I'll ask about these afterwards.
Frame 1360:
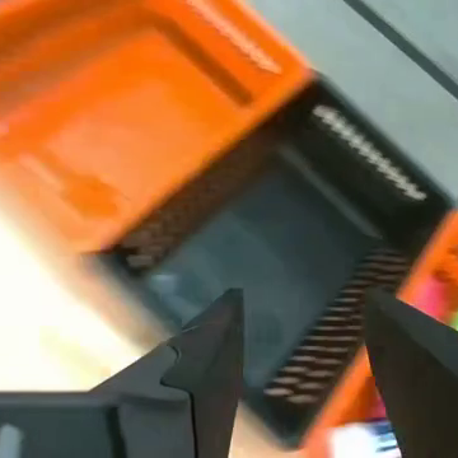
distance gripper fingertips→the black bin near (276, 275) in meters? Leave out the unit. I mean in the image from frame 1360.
0.126

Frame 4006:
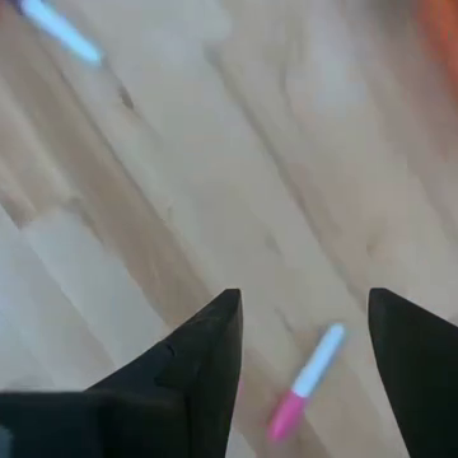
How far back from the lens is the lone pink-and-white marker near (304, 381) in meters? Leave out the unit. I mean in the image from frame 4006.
0.259

